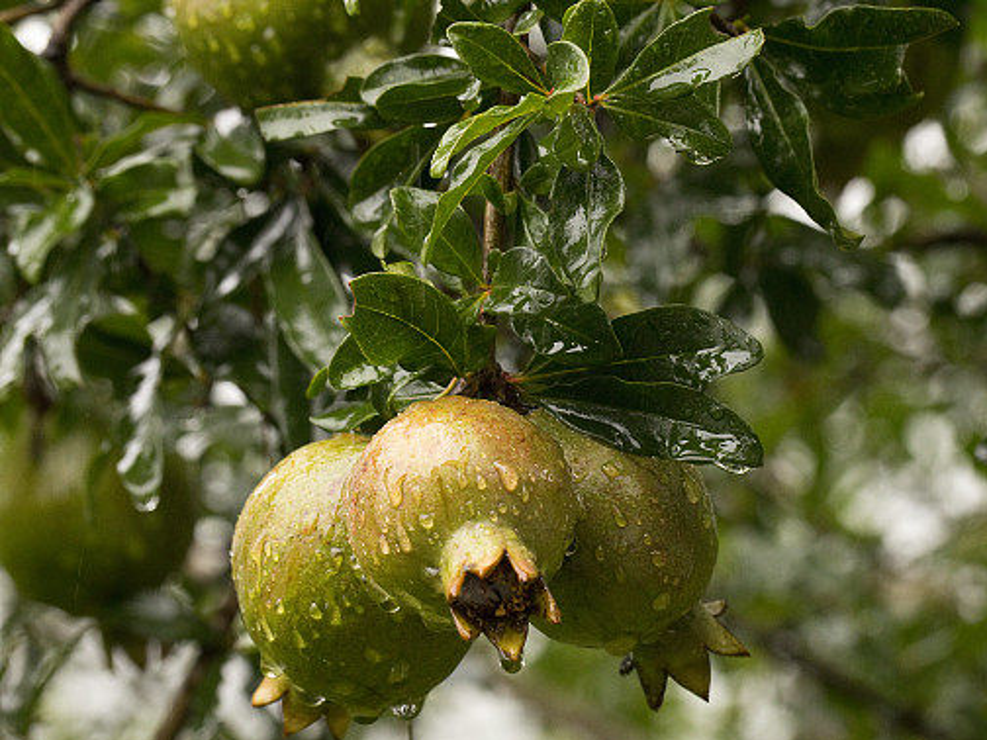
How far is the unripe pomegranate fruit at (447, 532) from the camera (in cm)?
162.7
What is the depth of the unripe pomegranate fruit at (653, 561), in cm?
166.2
